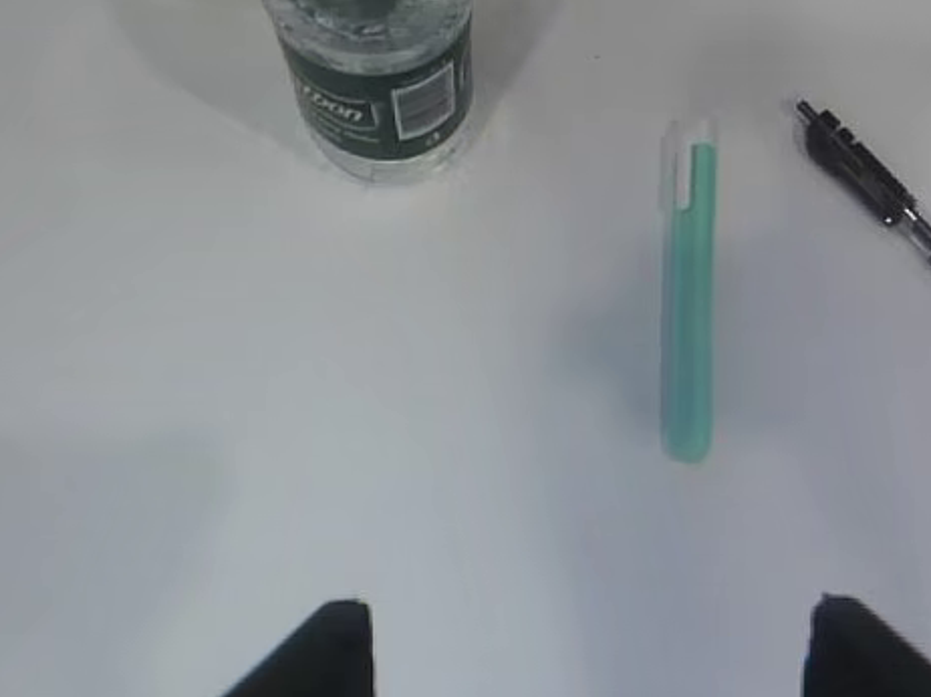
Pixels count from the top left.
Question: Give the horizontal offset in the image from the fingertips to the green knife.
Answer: right: 38 millimetres

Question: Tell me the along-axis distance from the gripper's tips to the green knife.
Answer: ~246 millimetres

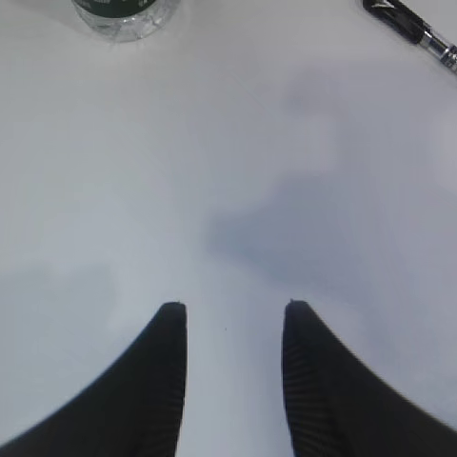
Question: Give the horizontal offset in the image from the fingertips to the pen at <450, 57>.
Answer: right: 135 millimetres

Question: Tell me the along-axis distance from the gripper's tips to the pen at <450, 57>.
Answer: ~209 millimetres

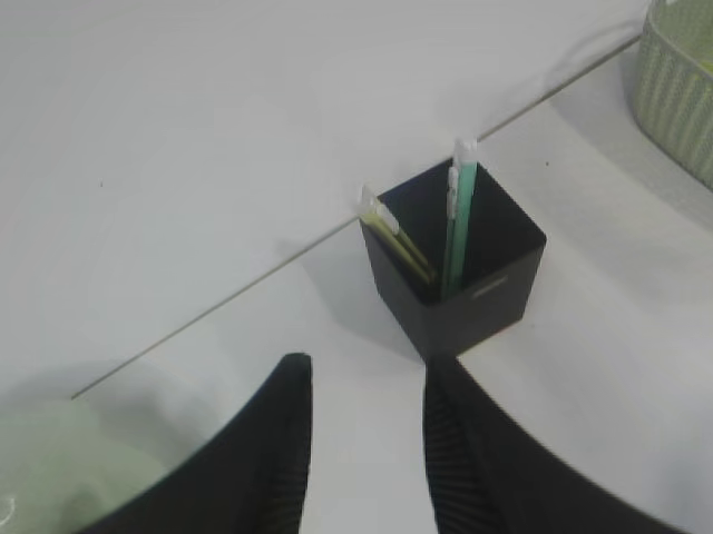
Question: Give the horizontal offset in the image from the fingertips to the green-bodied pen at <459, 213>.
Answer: right: 54 millimetres

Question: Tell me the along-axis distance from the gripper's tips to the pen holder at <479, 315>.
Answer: ~170 millimetres

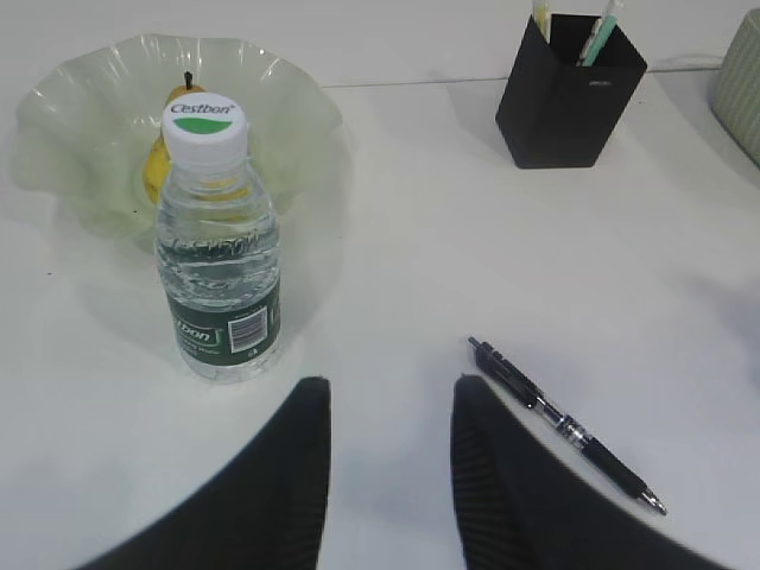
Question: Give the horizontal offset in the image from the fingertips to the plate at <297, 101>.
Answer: left: 70 millimetres

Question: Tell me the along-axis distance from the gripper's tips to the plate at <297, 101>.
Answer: ~374 millimetres

